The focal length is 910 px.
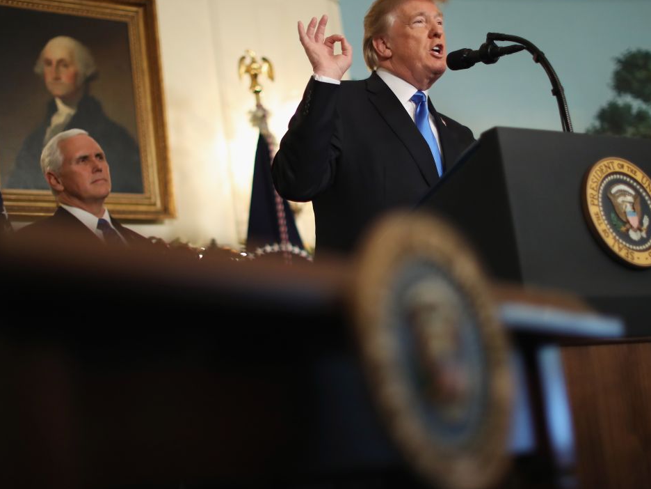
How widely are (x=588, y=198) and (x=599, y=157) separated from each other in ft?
0.41

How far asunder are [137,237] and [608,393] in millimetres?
2631

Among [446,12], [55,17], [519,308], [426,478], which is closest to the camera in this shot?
[426,478]

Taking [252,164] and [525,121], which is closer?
[252,164]

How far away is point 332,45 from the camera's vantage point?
192 centimetres

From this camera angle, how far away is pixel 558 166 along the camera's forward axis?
4.88 ft

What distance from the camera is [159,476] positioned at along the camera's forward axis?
72 cm

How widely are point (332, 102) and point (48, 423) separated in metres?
1.22

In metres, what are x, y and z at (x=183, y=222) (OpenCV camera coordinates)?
(-0.80, -0.12, 5.18)

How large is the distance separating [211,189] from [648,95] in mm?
5502

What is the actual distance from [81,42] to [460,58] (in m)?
3.48

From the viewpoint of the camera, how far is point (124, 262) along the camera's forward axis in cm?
65

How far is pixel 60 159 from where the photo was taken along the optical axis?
3965 mm

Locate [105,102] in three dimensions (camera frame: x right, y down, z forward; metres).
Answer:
(-1.23, -0.79, 5.13)

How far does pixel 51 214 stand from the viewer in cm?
470

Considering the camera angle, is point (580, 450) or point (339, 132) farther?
point (339, 132)

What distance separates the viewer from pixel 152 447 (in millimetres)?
720

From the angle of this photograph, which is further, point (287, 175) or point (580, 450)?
point (287, 175)

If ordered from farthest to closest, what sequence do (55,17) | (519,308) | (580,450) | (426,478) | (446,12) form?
(446,12)
(55,17)
(580,450)
(519,308)
(426,478)

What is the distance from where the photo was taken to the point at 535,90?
27.9ft

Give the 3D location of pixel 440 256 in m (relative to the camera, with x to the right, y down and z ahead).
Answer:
(0.10, 0.01, 0.81)

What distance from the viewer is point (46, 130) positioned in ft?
16.1

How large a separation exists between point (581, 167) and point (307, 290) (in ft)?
3.01
